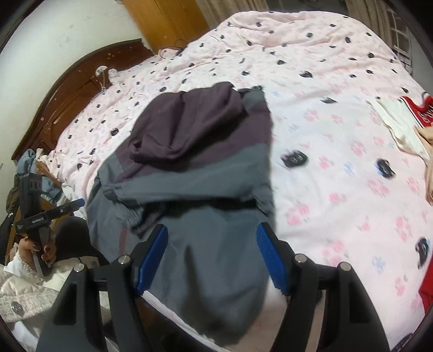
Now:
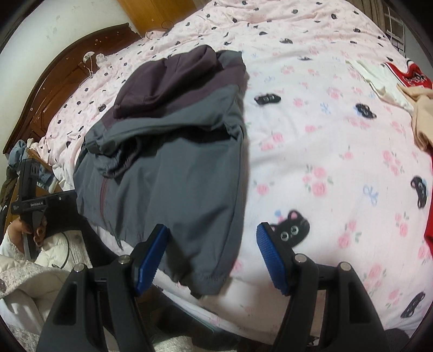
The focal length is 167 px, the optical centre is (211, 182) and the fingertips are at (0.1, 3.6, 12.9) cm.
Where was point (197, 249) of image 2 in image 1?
[224, 313]
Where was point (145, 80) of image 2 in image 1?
[163, 120]
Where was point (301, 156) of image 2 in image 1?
[324, 231]
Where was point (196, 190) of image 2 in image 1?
[227, 268]
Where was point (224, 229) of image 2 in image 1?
[250, 300]
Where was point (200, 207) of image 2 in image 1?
[231, 284]
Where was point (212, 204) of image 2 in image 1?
[243, 284]
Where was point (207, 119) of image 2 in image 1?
[238, 191]
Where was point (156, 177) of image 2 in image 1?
[183, 243]
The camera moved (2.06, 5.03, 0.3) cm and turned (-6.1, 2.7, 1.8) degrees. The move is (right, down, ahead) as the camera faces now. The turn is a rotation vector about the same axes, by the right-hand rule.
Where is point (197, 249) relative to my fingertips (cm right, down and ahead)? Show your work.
In image 1: (224, 313)
Lens distortion: too large to triangulate
Depth by eye ≈ 12.3 cm
Right of the camera ≈ -1.1 cm
Down from the camera ≈ 5.2 cm
Offset = (right, down, depth) − fingertips = (-1.1, 5.2, 12.3) − (0.1, 3.6, 12.9) = (-1.2, 1.6, -0.6) cm
If I closed now, would that point be between the fingertips? maybe
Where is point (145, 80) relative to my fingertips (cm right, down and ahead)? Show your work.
In image 1: (163, 120)
Lens distortion: too large to triangulate
Depth by eye ≈ 22.0 cm
Right of the camera ≈ -10.9 cm
Down from the camera ≈ -16.8 cm
Offset = (right, down, depth) − fingertips = (-10.9, -16.8, 22.0) − (0.1, 3.6, 12.9) = (-11.0, -20.4, 9.1) cm
If I closed now, would that point be between the fingertips? no
